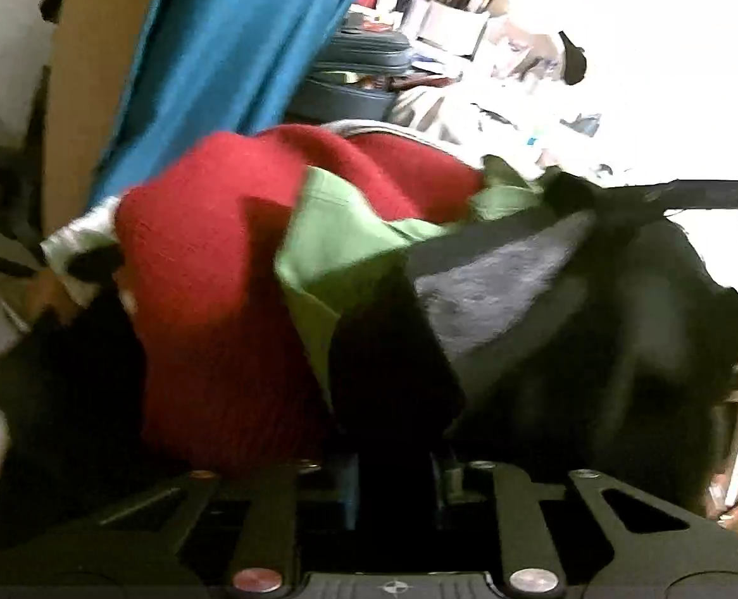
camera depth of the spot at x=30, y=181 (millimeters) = 924
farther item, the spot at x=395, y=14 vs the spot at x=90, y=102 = spot at x=395, y=14
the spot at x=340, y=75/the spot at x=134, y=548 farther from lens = spot at x=340, y=75
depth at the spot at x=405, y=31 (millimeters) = 826
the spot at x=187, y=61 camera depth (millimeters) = 431
